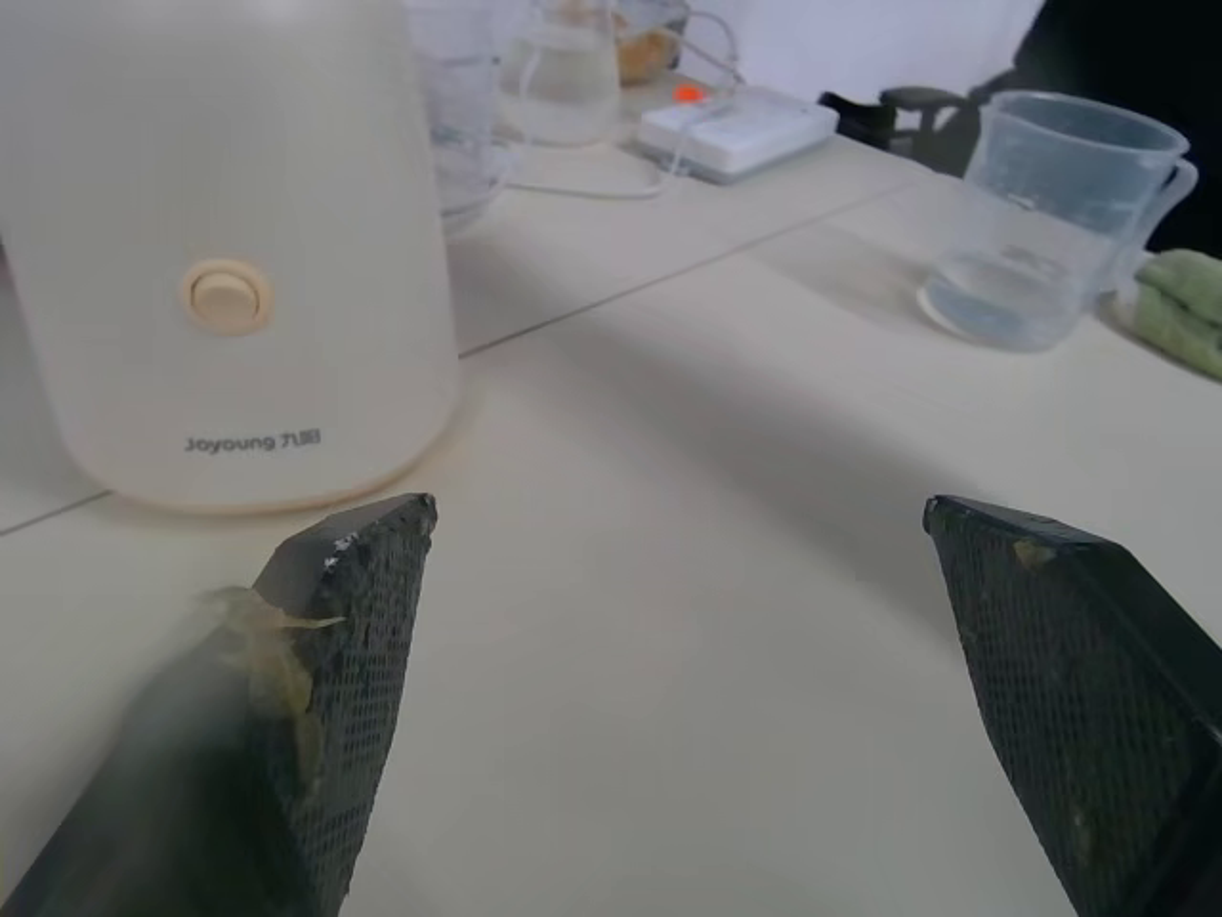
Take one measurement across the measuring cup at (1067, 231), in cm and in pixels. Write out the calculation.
True span ≈ 8.4 cm
Opposite edges: (963, 194), (1126, 253)
Apparent span = √((1126 − 963)² + (253 − 194)²) = 173 px
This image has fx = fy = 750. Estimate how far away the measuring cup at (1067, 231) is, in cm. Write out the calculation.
Distance from the camera = focal length × true span / apparent span = 750 × 8.4 / 173 = 36.4 cm
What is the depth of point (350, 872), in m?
0.070
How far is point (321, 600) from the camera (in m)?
0.065
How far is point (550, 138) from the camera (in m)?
0.549
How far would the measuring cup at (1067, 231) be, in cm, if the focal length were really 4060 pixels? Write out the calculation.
Distance from the camera = focal length × true span / apparent span = 4060 × 8.4 / 173 = 197.1 cm
